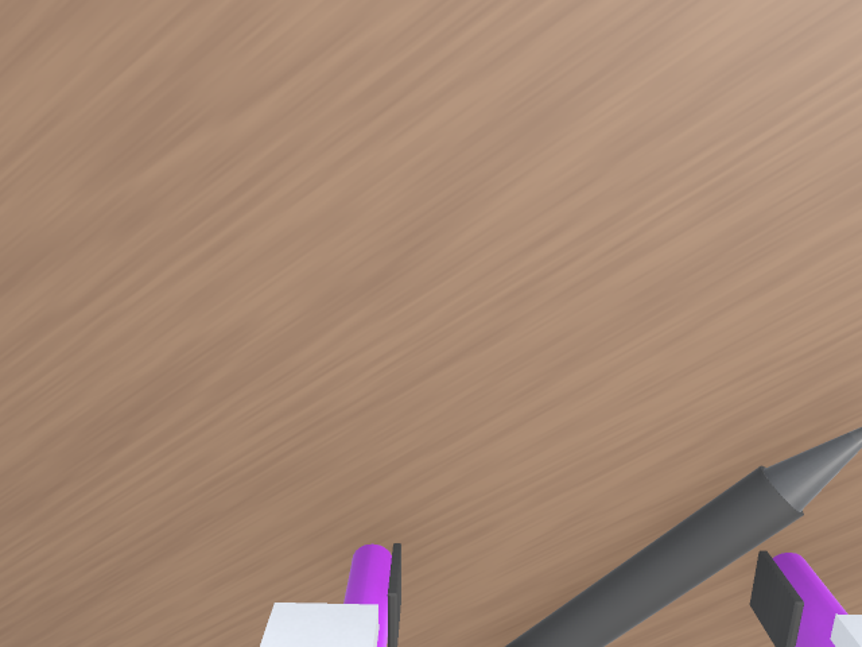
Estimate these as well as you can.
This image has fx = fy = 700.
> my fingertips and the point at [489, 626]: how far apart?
approximately 3 cm
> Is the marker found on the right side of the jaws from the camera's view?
yes
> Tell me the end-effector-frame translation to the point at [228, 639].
left 8 cm, down 3 cm, forward 1 cm
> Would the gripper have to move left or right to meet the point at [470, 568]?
left
